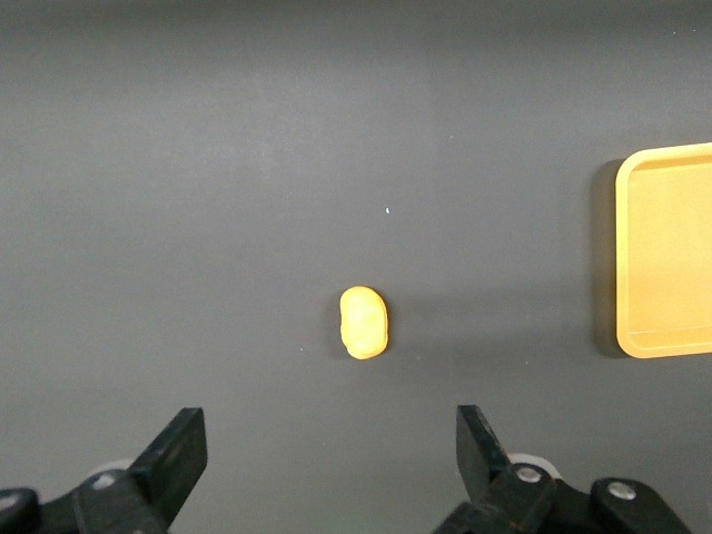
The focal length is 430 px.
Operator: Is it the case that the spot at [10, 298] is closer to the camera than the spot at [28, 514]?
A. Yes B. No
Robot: B.
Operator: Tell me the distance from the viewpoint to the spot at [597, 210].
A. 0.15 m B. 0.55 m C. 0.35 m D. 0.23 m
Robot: B.
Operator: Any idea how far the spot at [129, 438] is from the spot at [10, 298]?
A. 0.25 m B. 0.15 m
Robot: A.
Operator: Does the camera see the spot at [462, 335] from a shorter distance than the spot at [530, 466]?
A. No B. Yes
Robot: A.
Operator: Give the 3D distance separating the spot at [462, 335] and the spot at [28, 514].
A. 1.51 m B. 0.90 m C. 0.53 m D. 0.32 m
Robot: C.
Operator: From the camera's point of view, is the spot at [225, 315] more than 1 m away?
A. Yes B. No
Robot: B.
